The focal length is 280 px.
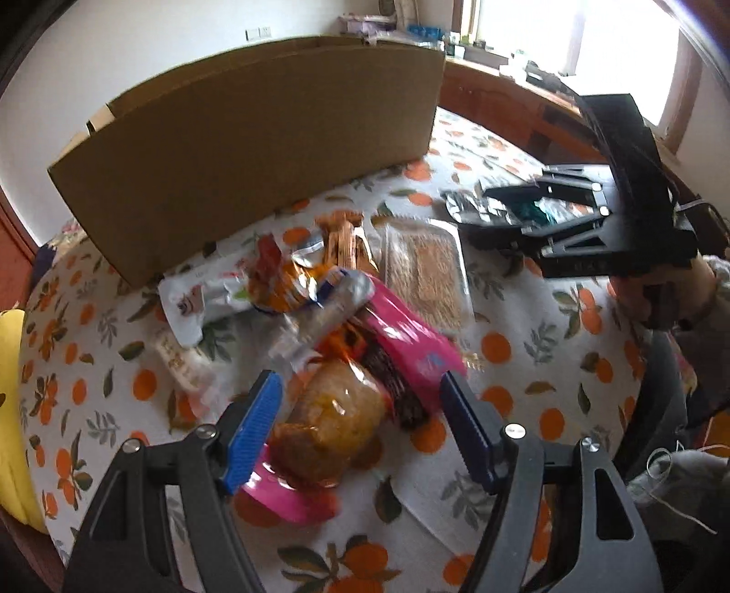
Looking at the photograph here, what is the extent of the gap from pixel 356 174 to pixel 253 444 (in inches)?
8.71

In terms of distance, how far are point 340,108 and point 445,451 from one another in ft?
0.73

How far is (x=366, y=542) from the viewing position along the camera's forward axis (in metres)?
0.10

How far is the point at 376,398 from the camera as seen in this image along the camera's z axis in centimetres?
11.0

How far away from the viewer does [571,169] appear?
173 mm

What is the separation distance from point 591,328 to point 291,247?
23.3 centimetres

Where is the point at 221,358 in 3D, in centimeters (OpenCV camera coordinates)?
(-8.0, 3.2, 14.2)

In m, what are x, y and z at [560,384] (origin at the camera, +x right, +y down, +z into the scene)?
(0.124, 0.051, 0.138)

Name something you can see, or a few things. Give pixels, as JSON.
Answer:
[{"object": "clear-wrapped pastry", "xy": [326, 424]}]

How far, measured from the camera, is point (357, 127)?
187 mm

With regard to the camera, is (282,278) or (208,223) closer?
(282,278)

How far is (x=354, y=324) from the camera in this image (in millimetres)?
130

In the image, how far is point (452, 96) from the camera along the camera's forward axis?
1.14m

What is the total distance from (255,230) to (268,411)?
147 millimetres

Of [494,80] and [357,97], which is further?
[494,80]

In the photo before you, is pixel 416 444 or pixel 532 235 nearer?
pixel 416 444

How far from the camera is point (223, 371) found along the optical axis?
0.14 meters

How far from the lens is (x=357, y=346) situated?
0.13 meters
